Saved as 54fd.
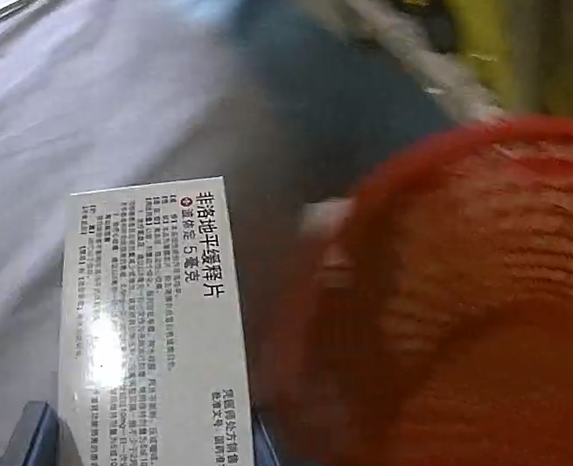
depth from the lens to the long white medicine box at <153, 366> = 5 inches
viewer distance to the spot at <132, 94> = 11 inches
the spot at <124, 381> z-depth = 4 inches
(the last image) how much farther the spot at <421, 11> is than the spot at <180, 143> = 21 inches
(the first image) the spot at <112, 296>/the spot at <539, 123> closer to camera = The spot at <112, 296>
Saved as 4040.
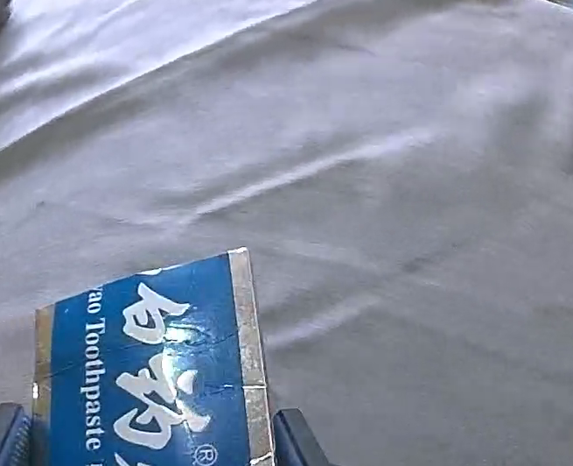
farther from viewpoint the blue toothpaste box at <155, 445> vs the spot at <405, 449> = The spot at <405, 449>
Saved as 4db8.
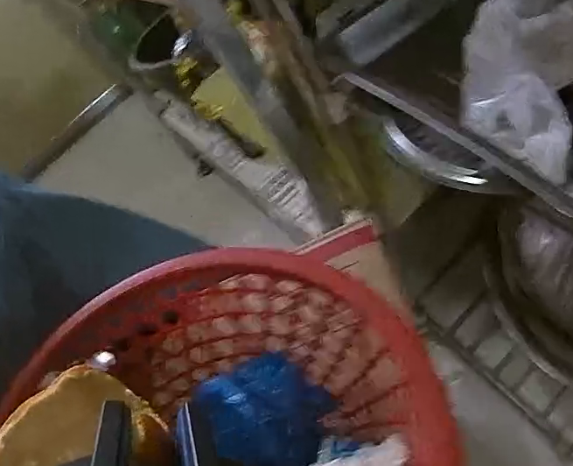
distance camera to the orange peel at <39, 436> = 4 inches
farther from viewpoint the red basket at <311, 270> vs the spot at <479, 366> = The spot at <479, 366>
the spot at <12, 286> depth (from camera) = 12 inches
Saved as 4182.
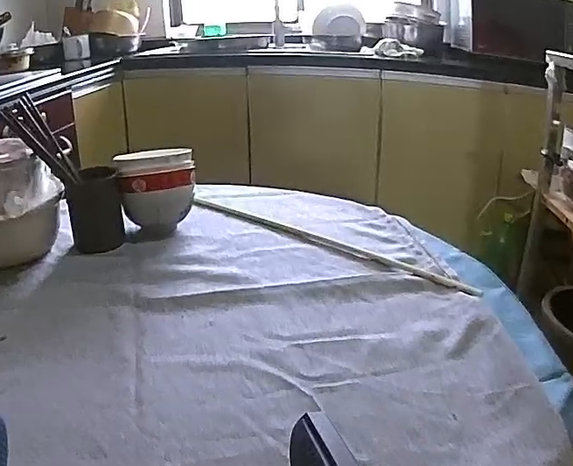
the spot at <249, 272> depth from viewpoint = 26 inches
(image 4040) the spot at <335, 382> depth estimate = 7 inches
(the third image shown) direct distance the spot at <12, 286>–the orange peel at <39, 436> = 9 inches
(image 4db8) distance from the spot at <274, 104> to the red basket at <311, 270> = 12 inches
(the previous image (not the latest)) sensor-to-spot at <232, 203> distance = 45 inches
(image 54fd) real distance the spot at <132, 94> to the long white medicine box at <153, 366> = 8 inches
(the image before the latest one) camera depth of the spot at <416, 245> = 29 inches
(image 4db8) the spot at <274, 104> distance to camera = 20 inches
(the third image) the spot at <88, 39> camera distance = 60 inches
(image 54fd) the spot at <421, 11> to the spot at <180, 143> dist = 26 inches
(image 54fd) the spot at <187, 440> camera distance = 4 inches
